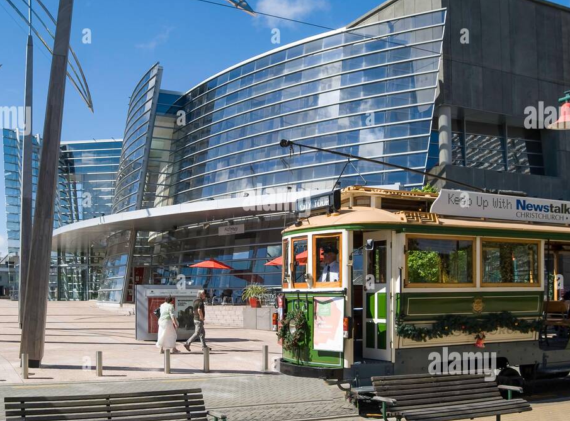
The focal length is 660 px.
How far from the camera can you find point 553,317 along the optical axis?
13810 millimetres

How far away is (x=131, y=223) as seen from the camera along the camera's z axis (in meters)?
46.8

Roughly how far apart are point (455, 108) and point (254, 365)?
24469mm

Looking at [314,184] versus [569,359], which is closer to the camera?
[569,359]

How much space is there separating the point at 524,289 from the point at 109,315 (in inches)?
1355

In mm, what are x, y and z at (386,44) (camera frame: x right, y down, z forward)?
(6071, -9934, 40205)

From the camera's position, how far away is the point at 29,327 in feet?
52.6

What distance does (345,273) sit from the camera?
37.3ft

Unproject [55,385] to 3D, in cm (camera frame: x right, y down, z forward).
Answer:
(-466, 354, 1330)

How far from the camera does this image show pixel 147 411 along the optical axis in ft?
22.4

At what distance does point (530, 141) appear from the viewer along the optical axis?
41341 mm

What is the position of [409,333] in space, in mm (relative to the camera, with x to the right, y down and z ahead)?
(2070, 2045, 11058)

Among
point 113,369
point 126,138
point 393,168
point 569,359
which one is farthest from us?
point 126,138

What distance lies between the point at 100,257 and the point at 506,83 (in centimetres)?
4591

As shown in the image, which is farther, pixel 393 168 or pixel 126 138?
pixel 126 138

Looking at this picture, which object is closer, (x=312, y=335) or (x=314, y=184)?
(x=312, y=335)

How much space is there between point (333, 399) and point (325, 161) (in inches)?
1134

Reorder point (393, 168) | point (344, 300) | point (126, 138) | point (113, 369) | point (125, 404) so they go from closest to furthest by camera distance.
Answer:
point (125, 404)
point (344, 300)
point (113, 369)
point (393, 168)
point (126, 138)

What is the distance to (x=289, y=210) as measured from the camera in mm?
37648

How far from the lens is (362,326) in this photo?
1177 cm

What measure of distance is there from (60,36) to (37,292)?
21.1 ft

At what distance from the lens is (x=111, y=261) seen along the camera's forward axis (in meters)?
58.5

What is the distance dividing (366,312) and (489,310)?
2.27 m
